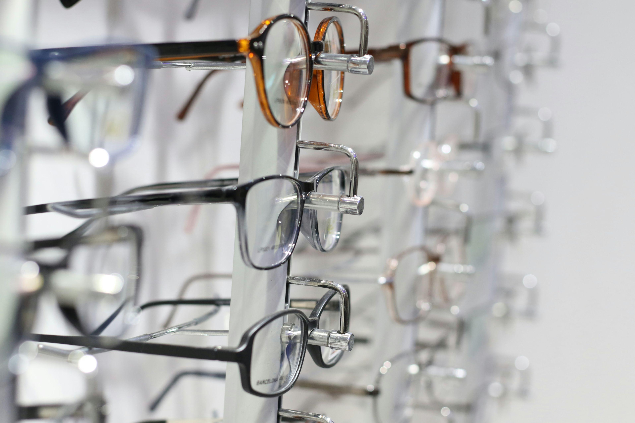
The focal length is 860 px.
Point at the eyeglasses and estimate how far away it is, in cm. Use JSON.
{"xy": [247, 201], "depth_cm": 35.9}
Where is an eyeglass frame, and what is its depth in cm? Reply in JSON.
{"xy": [197, 352], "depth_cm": 34.5}
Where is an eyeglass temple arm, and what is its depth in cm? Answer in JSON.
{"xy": [142, 347], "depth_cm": 34.9}
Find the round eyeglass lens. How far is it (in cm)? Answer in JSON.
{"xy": [286, 70], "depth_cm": 37.1}
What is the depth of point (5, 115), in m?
0.352
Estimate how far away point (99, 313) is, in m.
0.375
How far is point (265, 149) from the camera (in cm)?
38.0
